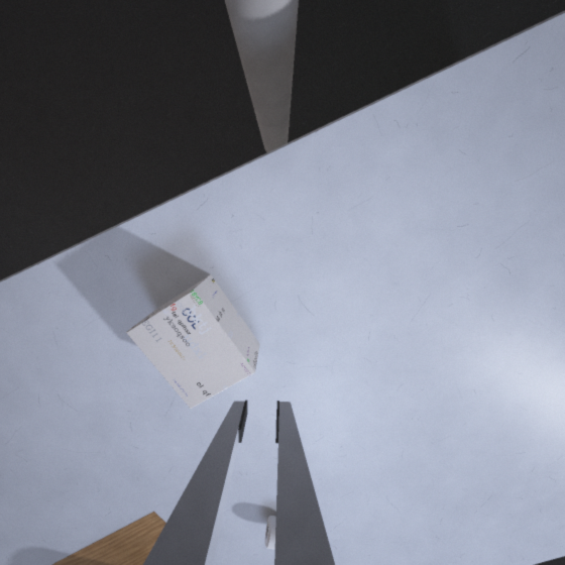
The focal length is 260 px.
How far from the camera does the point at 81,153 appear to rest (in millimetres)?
1015

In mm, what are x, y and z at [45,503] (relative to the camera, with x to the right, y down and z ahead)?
(-312, 292, 346)

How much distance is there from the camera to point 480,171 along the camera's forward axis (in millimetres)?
242

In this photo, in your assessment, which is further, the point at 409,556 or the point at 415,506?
the point at 409,556

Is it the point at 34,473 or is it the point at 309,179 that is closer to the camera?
the point at 309,179

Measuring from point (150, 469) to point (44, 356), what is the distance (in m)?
0.186

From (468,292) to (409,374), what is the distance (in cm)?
11.0

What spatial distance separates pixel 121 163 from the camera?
3.360 feet

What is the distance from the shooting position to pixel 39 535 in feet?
1.182

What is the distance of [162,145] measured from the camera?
100.8 cm

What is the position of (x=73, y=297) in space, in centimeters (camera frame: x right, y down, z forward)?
(-21.8, 1.5, 27.3)

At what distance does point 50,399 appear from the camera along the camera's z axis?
30.5 cm

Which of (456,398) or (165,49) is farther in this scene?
(165,49)

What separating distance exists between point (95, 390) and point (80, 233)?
41.75 inches

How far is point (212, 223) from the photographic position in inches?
10.00

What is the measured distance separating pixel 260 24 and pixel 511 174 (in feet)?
1.031

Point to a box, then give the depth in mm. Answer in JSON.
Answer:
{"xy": [198, 342], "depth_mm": 226}

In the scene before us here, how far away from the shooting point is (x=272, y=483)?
337 mm
